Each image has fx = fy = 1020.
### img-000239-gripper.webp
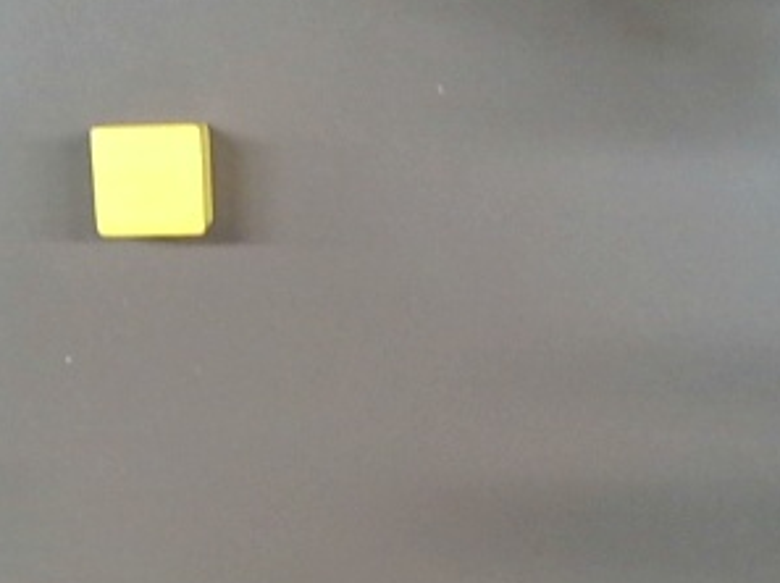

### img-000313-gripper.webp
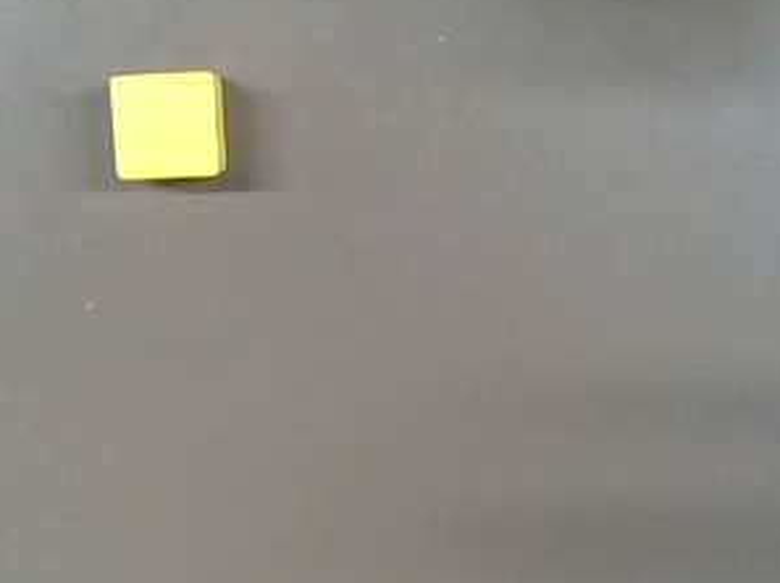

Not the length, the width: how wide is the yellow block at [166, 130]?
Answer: Maybe 5.7 cm.
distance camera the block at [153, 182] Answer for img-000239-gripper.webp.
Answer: Depth: 46.2 cm.
